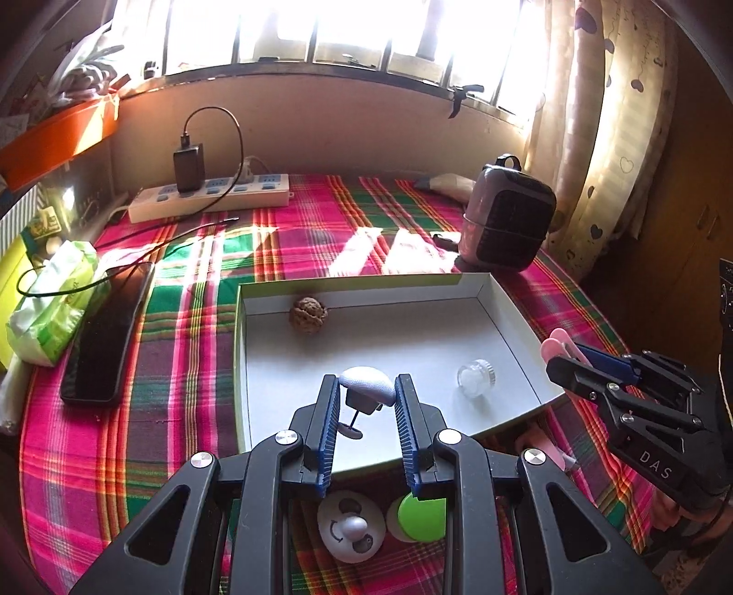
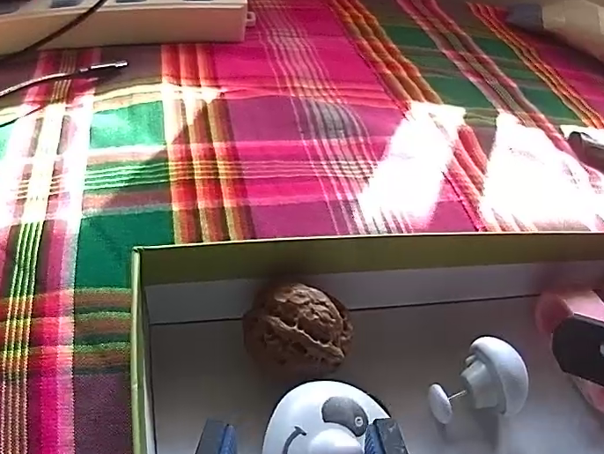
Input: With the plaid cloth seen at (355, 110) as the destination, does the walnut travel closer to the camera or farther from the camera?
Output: farther
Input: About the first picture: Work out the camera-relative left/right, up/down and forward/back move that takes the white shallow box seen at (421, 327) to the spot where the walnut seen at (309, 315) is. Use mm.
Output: 91 left, 12 up, 45 back
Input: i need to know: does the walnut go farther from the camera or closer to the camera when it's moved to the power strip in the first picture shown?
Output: farther
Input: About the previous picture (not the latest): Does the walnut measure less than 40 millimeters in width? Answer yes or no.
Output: Yes
